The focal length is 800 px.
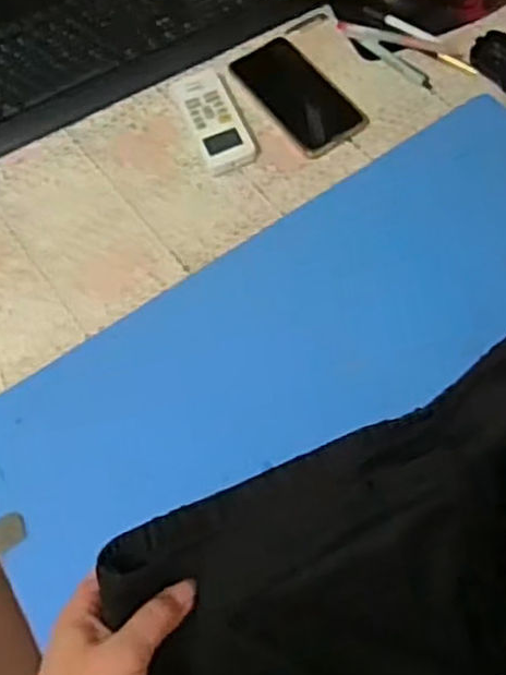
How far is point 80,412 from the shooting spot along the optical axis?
72.8cm

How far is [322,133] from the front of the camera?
81.9 centimetres

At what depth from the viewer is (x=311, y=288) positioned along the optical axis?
2.518ft

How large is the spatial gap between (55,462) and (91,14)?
1.688 ft

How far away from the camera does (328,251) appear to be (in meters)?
0.768

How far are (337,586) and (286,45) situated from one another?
60.5 centimetres

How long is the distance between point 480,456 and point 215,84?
21.13 inches

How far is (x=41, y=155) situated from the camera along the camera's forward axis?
34.02 inches

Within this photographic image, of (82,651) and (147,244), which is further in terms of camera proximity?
(147,244)

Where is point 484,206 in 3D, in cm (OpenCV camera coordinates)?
(21.9, -12.3, 73.2)

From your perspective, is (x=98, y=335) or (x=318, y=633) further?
(x=98, y=335)

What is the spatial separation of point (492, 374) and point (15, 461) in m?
0.407

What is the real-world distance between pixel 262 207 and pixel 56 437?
28.6 cm

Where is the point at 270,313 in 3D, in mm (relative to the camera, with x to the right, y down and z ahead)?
(18, -24, 769)

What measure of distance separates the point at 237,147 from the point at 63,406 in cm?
30.2

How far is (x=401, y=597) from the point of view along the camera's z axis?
530 mm

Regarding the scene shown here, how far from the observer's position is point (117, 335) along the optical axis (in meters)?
0.758

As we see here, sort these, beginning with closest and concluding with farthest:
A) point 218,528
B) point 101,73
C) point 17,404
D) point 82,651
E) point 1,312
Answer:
point 82,651 < point 218,528 < point 17,404 < point 1,312 < point 101,73

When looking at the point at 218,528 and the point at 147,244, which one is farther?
the point at 147,244

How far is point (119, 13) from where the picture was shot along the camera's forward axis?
90.2 centimetres

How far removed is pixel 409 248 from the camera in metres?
0.748

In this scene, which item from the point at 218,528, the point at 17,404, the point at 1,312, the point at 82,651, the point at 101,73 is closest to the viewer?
the point at 82,651

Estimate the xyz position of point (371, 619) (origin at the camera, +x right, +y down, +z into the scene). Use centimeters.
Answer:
(7.7, 18.0, 53.2)
